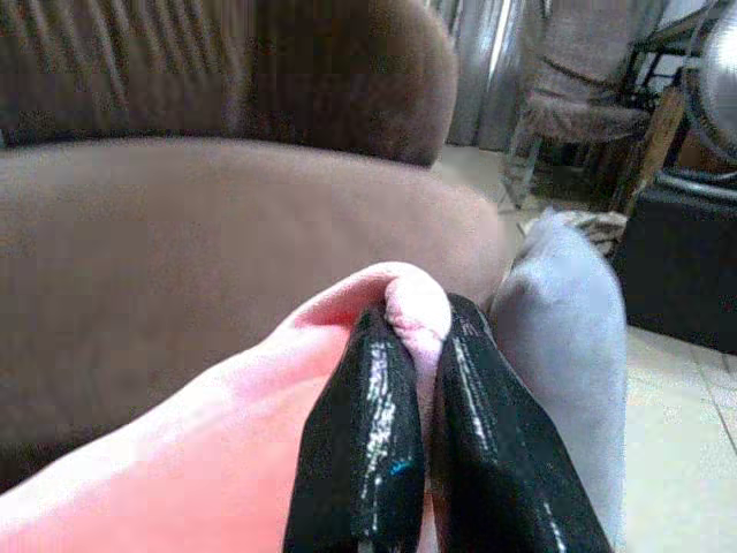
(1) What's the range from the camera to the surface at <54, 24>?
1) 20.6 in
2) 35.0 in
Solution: 1
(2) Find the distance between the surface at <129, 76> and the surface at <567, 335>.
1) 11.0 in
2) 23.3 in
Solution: 2
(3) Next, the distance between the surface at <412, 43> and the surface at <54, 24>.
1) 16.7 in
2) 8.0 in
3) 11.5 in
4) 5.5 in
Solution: 1
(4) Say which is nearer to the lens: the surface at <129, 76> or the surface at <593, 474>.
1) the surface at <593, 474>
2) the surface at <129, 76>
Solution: 1
